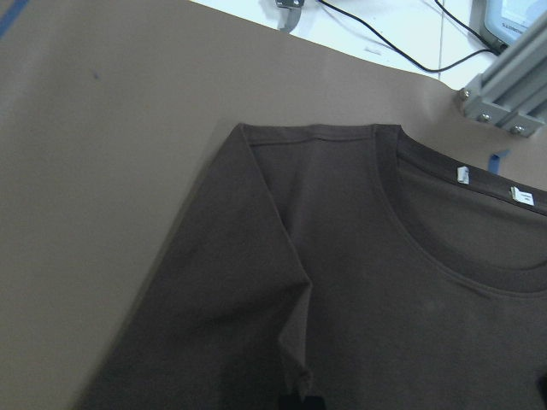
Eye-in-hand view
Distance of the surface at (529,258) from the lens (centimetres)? approximately 30.6 centimetres
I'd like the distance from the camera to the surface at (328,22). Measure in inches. approximately 20.1 inches
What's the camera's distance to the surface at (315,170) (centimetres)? approximately 29.6 centimetres
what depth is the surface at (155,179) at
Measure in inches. approximately 10.5 inches
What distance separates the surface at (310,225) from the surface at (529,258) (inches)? approximately 6.9 inches
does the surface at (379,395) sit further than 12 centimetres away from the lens yes
